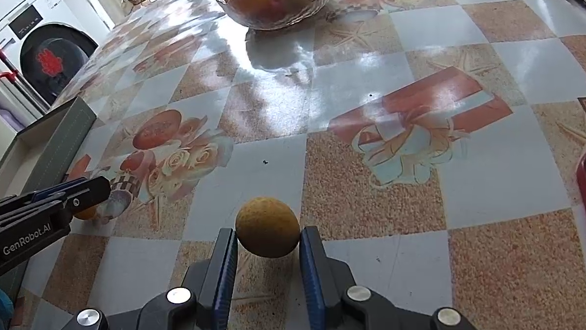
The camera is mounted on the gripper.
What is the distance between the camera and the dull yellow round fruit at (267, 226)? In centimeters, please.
Approx. 11.4 centimeters

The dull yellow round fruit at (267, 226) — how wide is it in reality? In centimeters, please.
Approx. 2.5 centimeters

